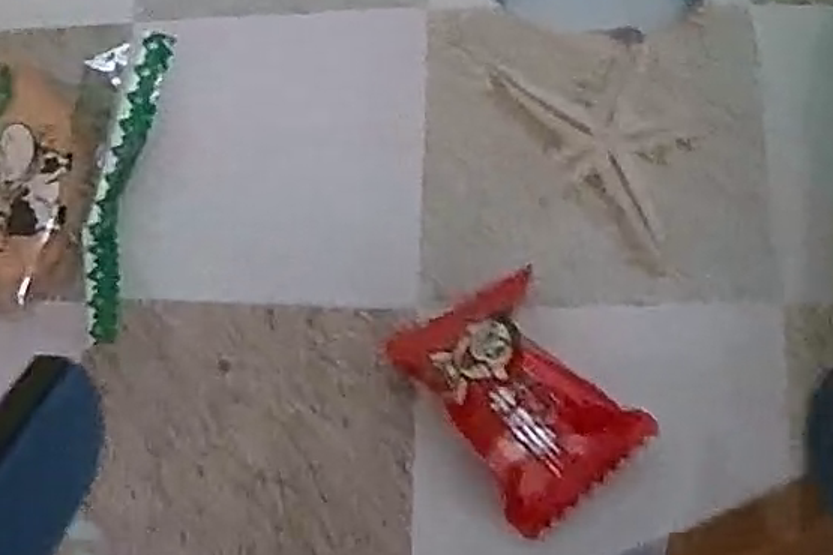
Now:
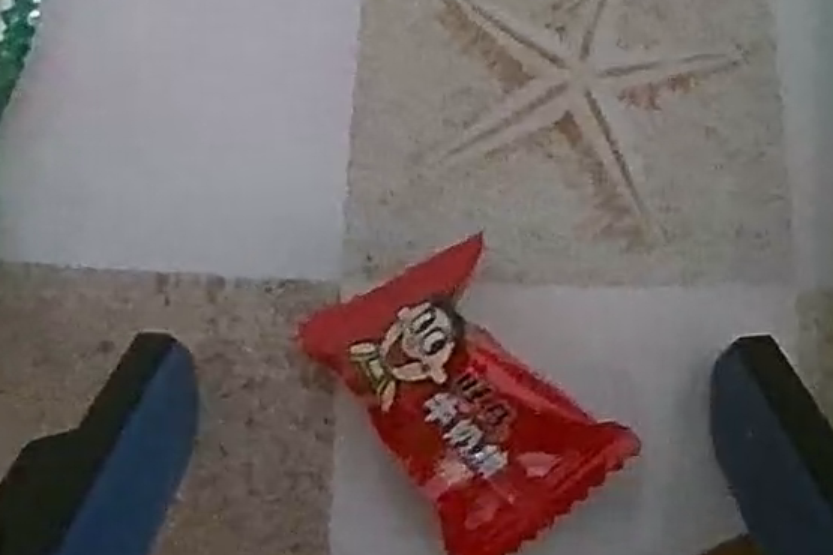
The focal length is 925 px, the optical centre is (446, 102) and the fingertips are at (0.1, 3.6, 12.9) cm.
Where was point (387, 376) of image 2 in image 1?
[460, 376]
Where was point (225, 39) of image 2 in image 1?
[316, 115]
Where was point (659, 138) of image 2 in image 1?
[668, 187]
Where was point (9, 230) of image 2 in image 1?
[139, 272]
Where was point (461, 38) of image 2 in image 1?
[507, 111]
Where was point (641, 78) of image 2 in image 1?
[654, 140]
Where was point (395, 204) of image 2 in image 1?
[459, 244]
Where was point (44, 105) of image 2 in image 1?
[164, 170]
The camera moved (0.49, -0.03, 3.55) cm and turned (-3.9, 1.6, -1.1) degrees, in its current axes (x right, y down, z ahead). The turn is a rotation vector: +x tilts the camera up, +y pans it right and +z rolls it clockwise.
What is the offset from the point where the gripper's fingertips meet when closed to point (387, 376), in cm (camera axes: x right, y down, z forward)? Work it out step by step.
Match in image 1: (460, 376)
Lens distortion: small
Without the rotation = (460, 376) rotated by (3.9, -1.6, 1.1) degrees = (430, 309)
Parallax in y = 309 - 376 = -67 px
Pixels from centre = 309 - 102 = 207 px
Depth = (focal length · move down - pixels from centre · move ahead) / parallax = (925 · (-0.03) - 207 · 3.55) / (-67) = (-27.75 - 734.85) / (-67) = -762.6 / (-67) = 11.4 cm
Right of the camera = (x - centre x) · depth / focal length = (387 - 446) · 11.4 / 925 = -0.7 cm
Down from the camera = (y - centre y) · depth / focal length = (376 - 102) · 11.4 / 925 = 3.4 cm
Offset = (right, down, depth) - fingertips = (-0.7, 3.4, 11.4) - (0.1, 3.6, 12.9) = (-0.8, -0.2, -1.5) cm
If I closed now, would that point be between the fingertips? yes
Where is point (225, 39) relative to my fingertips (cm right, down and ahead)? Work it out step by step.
Match in image 1: (316, 115)
Lens distortion: small
Without the rotation = (316, 115) rotated by (3.9, -1.6, 1.1) degrees = (290, 49)
Parallax in x = 290 - 225 = 65 px
Pixels from centre = 290 - 446 = -156 px
Depth = (focal length · move right - pixels from centre · move ahead) / parallax = (925 · 0.49 - (-156) · 3.55) / 65 = (453.25 - (-553.8)) / 65 = 1007.05 / 65 = 15.5 cm
Right of the camera = (x - centre x) · depth / focal length = (225 - 446) · 15.5 / 925 = -3.7 cm
Down from the camera = (y - centre y) · depth / focal length = (39 - 102) · 15.5 / 925 = -1.1 cm
Offset = (right, down, depth) - fingertips = (-3.7, -1.1, 15.5) - (0.1, 3.6, 12.9) = (-3.8, -4.7, 2.6) cm
If I closed now, would that point be between the fingertips? no
